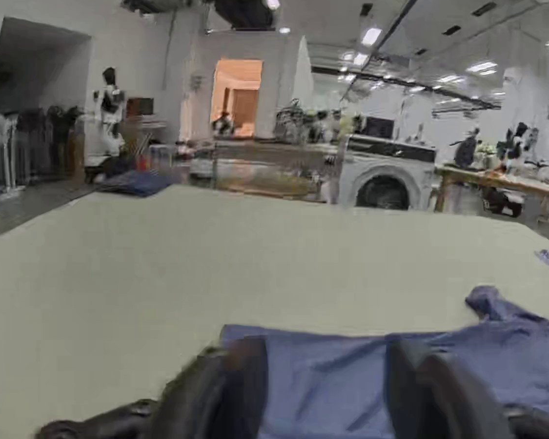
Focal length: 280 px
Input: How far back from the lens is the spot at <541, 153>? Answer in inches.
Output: That's 176.6 in.
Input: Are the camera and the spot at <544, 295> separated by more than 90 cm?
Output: No.
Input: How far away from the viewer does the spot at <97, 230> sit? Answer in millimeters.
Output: Roughly 684 mm from the viewpoint.
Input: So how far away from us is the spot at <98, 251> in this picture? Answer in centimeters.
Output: Roughly 58.8 cm.
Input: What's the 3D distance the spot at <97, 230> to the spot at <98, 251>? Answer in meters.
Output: ~0.127 m
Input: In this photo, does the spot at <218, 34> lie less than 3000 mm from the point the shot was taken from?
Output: No.
